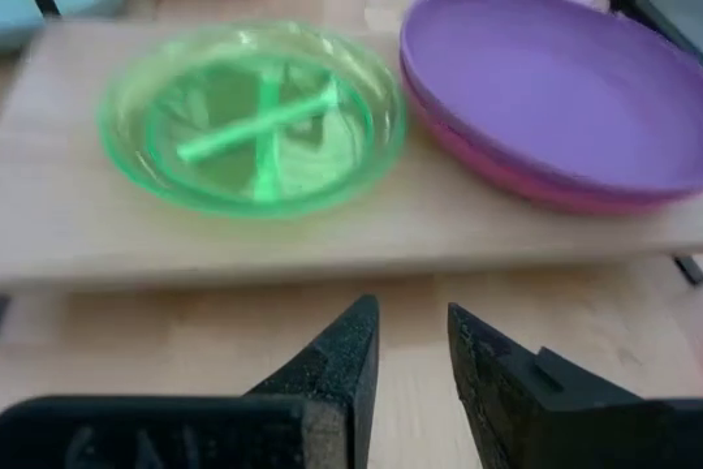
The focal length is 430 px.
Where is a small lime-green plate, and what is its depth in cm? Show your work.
Position in the image: (253, 116)
Edges: (99, 119), (404, 119)
Apparent size = 404 - 99 = 305 px
Actual size ~ 15.8 cm
Depth = focal length * actual size / apparent size = 430 * 15.8 / 305 = 22.3 cm
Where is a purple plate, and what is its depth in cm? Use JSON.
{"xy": [563, 86], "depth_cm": 27.4}
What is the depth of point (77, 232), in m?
0.18
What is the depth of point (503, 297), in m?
0.24
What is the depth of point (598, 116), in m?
0.26
